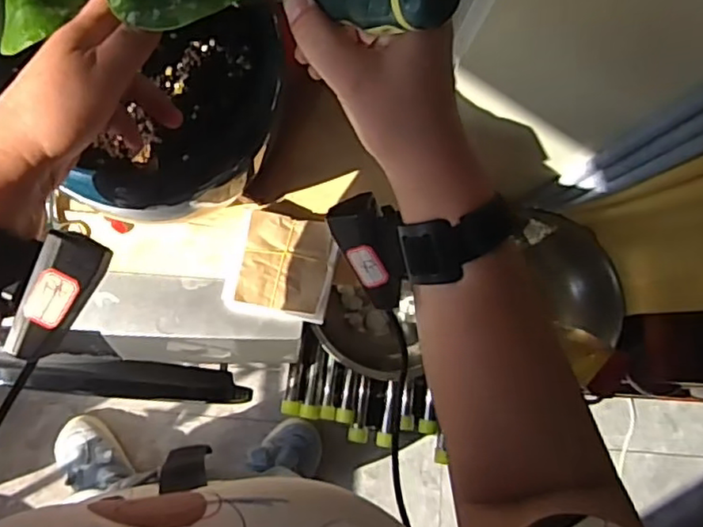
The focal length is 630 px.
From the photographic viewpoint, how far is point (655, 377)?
2.724ft

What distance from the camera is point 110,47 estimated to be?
0.312 m

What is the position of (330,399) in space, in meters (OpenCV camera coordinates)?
(-0.036, 0.216, 1.003)

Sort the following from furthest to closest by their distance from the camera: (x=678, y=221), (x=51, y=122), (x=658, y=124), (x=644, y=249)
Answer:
(x=644, y=249)
(x=678, y=221)
(x=658, y=124)
(x=51, y=122)

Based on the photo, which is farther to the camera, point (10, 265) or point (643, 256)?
point (643, 256)

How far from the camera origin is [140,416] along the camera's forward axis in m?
1.329

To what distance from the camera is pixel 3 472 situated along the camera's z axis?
4.231 ft

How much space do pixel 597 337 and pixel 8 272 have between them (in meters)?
0.803

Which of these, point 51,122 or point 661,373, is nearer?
point 51,122

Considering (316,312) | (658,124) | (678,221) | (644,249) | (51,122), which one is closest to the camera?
(51,122)

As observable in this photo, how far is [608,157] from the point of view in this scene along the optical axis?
0.724 meters

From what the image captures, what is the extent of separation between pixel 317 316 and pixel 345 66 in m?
0.294

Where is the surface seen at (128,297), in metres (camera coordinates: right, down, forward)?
(-0.214, 0.033, 0.583)

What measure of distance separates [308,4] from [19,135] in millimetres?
158

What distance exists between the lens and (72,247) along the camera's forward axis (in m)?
0.311

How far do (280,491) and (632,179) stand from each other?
58.4 cm

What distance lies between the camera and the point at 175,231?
58.5 cm

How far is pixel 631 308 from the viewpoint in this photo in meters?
0.889

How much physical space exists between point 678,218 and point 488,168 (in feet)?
0.767

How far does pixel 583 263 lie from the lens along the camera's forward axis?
955mm

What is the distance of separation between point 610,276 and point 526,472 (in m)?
0.611

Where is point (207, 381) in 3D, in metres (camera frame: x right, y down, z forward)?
(-0.202, 0.163, 0.856)

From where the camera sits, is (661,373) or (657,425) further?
(657,425)
